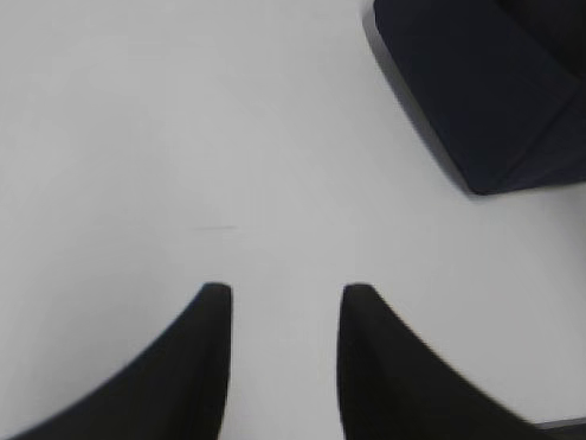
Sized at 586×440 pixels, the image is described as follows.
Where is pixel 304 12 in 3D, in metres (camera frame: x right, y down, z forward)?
(0.012, -0.214, 0.591)

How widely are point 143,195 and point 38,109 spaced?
13.3 cm

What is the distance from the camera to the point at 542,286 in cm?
42.1

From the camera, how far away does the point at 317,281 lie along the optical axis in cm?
41.0

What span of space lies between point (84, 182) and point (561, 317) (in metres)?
0.357

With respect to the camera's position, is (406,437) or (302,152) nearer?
(406,437)

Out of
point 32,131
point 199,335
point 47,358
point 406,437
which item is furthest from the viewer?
point 32,131

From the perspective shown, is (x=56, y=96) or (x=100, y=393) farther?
(x=56, y=96)

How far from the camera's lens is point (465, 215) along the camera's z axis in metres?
0.452

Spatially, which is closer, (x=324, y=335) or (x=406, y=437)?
(x=406, y=437)

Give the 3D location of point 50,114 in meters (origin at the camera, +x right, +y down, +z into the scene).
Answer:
(-0.204, -0.088, 0.482)

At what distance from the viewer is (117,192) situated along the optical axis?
0.441 m

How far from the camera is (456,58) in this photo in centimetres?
44.8

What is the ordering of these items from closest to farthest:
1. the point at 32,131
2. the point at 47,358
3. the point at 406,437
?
the point at 406,437, the point at 47,358, the point at 32,131

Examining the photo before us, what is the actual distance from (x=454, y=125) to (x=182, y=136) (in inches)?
8.64

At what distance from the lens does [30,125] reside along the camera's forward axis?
47.4cm

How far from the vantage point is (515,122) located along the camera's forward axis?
0.406m

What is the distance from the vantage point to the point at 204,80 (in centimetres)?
52.1

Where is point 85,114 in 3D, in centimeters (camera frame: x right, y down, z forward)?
(-17.5, -8.9, 48.5)

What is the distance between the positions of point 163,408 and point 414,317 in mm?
343

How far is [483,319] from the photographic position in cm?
40.2

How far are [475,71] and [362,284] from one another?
177mm

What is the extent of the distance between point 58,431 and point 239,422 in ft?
0.987
